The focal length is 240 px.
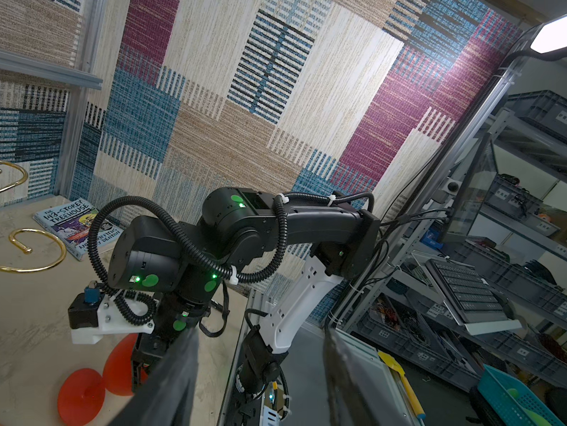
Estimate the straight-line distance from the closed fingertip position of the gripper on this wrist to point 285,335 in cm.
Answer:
43.4

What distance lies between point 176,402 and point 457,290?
0.729 m

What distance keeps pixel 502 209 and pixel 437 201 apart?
5.242 feet

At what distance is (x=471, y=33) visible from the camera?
59.9 centimetres

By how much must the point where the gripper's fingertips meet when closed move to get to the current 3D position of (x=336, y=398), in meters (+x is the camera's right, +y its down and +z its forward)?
(0.027, 0.012, -0.010)

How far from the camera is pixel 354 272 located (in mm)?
439

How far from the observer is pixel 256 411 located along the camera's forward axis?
50.4 centimetres

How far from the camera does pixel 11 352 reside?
0.362m

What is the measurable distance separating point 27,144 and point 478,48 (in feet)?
3.907

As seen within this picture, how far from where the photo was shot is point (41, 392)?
34.9 cm

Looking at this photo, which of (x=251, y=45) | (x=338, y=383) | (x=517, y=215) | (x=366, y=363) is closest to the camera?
(x=338, y=383)

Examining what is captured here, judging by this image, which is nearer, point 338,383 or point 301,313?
point 338,383

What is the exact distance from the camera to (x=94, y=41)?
2.015 ft

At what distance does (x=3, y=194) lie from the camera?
1.900ft

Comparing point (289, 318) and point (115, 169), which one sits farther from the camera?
point (115, 169)

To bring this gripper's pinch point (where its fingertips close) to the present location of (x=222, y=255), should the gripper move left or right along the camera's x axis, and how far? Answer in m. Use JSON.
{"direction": "left", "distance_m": 0.061}

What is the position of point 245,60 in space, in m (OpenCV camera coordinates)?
(-0.106, -0.383, 0.623)

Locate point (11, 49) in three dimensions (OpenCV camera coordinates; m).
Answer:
(-0.608, -0.343, 0.465)

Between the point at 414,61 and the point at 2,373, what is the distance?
1006 millimetres

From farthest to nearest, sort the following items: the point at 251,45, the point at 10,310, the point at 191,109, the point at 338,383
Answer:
the point at 191,109 > the point at 251,45 > the point at 10,310 > the point at 338,383

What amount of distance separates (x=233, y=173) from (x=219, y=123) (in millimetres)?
142

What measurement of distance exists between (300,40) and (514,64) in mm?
494

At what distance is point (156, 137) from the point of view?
70.1cm

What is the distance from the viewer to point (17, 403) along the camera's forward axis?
12.81 inches

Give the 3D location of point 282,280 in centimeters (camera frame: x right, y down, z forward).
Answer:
(-0.8, 21.9, 83.9)

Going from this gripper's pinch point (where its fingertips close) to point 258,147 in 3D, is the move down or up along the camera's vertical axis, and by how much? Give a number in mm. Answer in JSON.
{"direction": "up", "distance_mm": 229}
